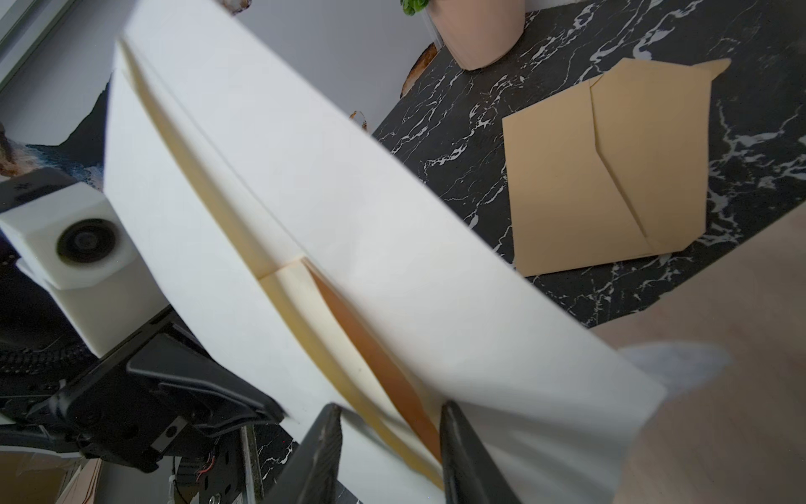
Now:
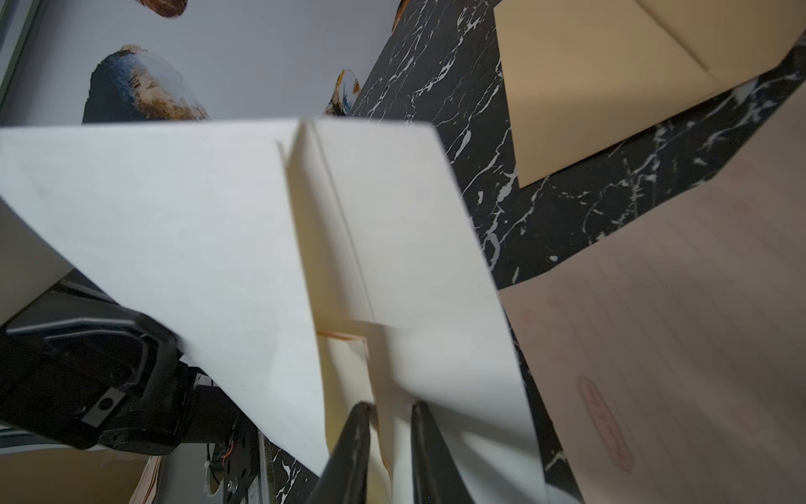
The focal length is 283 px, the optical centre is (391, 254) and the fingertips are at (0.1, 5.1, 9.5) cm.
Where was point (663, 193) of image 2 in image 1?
[614, 312]
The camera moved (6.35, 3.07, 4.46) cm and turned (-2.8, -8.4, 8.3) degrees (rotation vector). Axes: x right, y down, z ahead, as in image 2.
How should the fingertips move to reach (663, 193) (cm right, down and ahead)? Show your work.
In image 1: (614, 312)
Lens distortion: small, but non-square pixels can throw off triangulation
Depth ≈ 13.4 cm
Right of the camera ≈ 13.0 cm
Down from the camera ≈ -2.7 cm
Offset = (right, down, depth) − fingertips = (13.0, -2.7, 13.4) − (0.1, 5.1, 9.5) = (12.9, -7.8, 3.9) cm
Between the fingers? no
